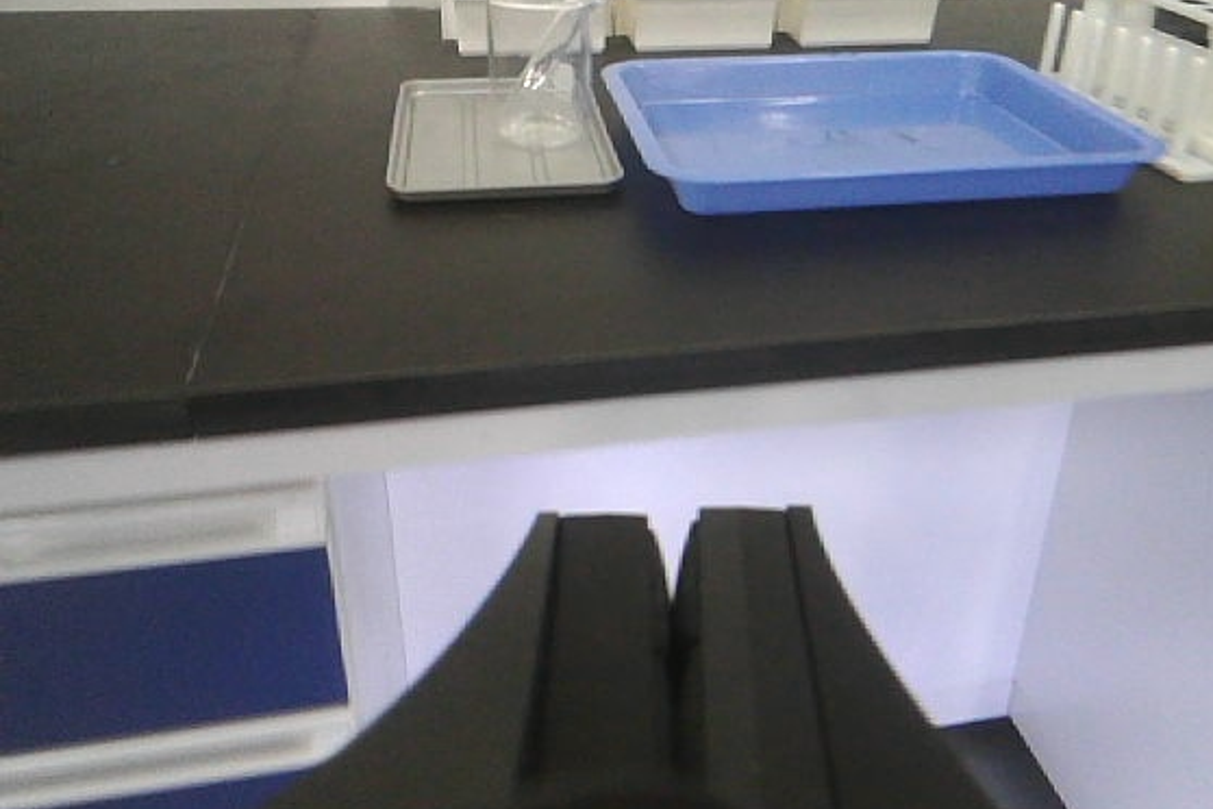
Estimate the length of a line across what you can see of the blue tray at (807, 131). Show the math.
True size ≈ 32.7 cm
Endpoints: (633, 137), (1128, 122)
Size in the image = √((1128 - 633)² + (137 - 122)²) = 495 px
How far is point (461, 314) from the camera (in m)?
0.52
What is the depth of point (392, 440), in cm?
48.5
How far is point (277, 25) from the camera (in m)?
1.03
